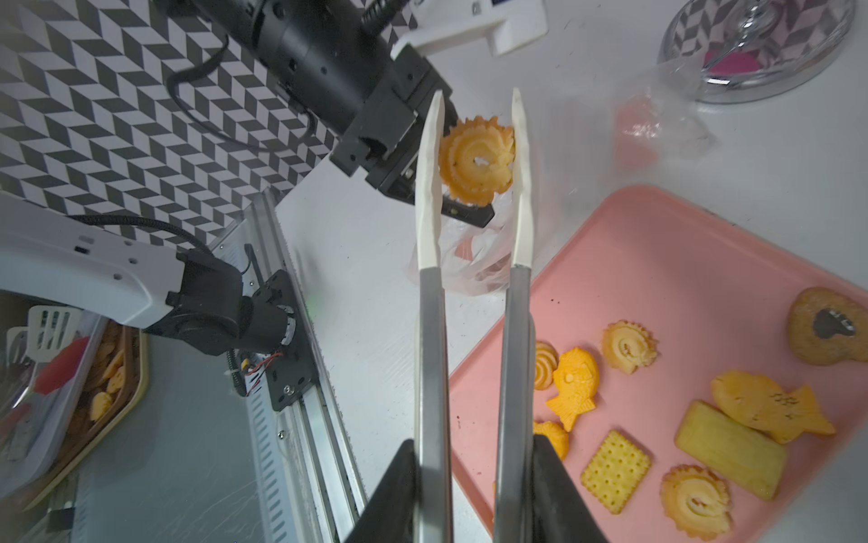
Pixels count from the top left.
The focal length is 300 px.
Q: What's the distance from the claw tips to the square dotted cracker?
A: about 19.8 cm
